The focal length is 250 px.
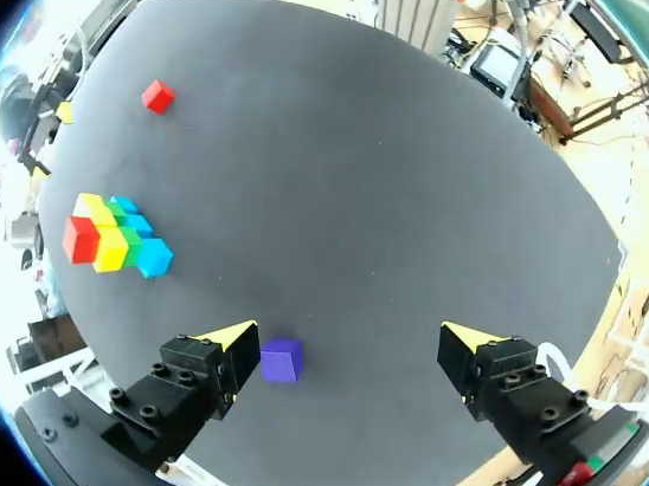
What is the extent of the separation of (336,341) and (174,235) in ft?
0.665

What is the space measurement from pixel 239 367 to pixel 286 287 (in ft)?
0.431

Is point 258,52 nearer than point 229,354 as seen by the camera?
No

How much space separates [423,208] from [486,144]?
0.095 meters

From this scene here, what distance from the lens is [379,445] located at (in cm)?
20.9

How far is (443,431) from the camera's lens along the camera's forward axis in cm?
19.8

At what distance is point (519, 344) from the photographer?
0.206 ft

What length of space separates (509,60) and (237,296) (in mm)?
1034

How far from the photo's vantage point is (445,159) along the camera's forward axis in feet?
0.642

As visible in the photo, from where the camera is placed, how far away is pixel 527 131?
177 millimetres

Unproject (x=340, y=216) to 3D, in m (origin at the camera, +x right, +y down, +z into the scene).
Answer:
(0.014, -0.022, 0.212)

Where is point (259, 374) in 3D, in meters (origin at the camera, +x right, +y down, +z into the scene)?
(-0.070, 0.136, 0.228)

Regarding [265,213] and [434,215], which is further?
[265,213]

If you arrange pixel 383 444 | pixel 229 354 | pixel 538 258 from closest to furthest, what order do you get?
pixel 229 354, pixel 538 258, pixel 383 444

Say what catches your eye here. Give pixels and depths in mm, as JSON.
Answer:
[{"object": "plain purple cube", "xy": [281, 361], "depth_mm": 192}]

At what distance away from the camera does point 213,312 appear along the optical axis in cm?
23.4

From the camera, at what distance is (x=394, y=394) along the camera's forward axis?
0.207 m

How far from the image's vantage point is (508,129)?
182mm
